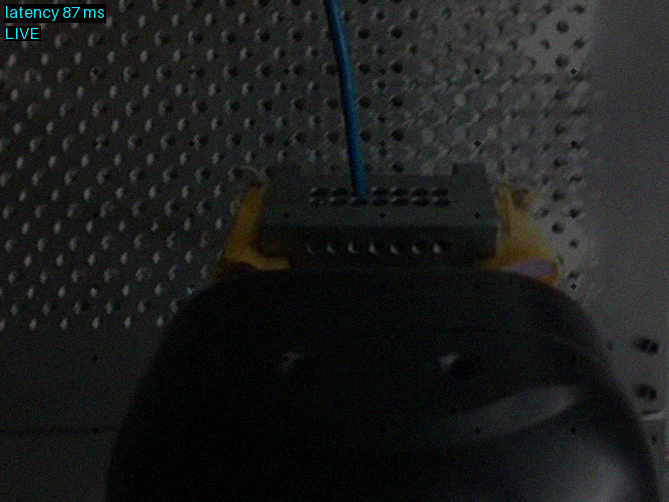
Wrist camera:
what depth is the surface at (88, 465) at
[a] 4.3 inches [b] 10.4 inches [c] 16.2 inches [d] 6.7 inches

[c] 16.2 inches

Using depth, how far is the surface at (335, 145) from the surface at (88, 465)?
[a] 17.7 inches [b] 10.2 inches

[b] 10.2 inches

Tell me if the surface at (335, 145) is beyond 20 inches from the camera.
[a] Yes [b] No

[b] No

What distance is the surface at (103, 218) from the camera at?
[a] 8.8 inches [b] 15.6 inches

[b] 15.6 inches

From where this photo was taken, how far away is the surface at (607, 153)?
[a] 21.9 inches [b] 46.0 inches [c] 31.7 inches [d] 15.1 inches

[d] 15.1 inches

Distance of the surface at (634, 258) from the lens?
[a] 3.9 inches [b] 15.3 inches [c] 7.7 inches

[b] 15.3 inches

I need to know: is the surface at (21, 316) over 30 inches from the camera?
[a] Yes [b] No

[b] No

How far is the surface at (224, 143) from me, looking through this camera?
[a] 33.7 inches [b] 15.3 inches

[b] 15.3 inches

